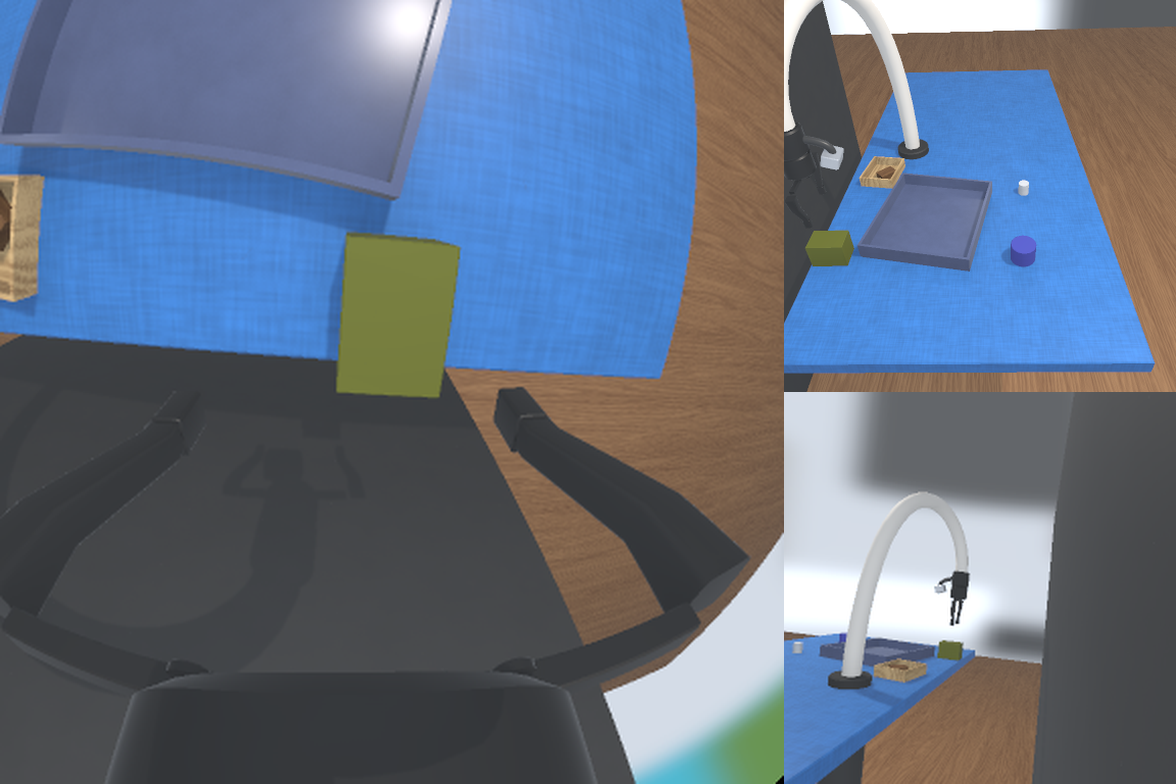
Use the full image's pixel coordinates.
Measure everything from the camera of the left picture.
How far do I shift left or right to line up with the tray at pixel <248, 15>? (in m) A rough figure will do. The off-center distance of the tray at pixel <248, 15> from the gripper centerline is 0.06 m left.
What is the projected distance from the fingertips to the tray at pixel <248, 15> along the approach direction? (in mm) The forward offset of the tray at pixel <248, 15> from the gripper's fingertips along the approach axis is 121 mm.
